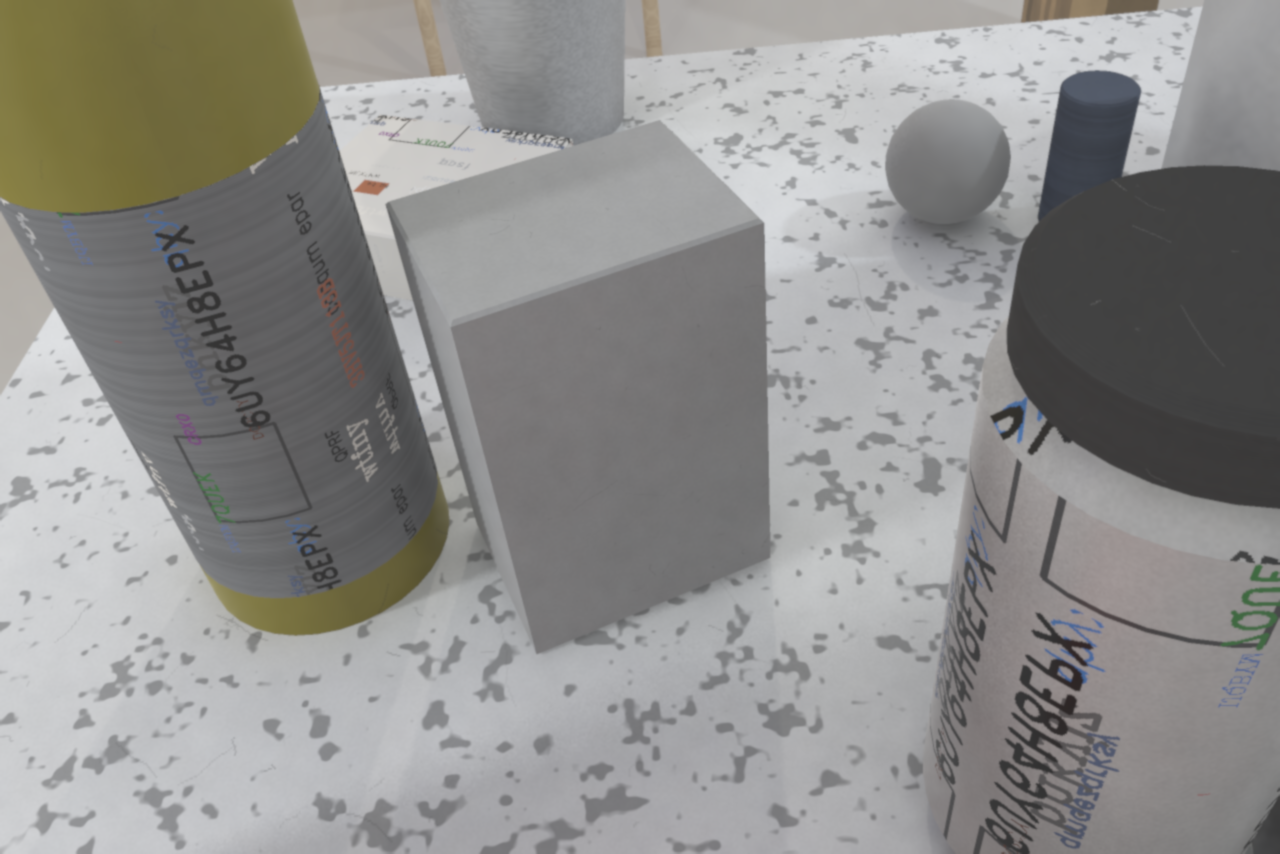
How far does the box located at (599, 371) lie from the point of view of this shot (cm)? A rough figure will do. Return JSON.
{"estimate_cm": 22}
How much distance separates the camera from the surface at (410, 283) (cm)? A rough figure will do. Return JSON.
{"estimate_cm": 24}
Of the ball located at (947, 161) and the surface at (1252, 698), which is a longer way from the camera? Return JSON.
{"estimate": "ball located at (947, 161)"}
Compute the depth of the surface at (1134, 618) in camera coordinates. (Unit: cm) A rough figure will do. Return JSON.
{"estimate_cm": 14}
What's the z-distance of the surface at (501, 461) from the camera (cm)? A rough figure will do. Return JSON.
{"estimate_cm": 22}
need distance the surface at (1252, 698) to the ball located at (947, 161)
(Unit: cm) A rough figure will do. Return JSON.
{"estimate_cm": 23}
